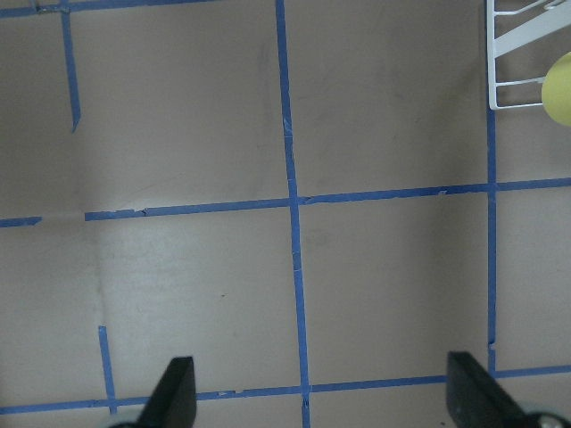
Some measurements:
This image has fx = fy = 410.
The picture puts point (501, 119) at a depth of 0.48 metres.
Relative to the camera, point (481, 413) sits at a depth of 0.12 metres.
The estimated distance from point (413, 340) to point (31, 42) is 0.57 metres.
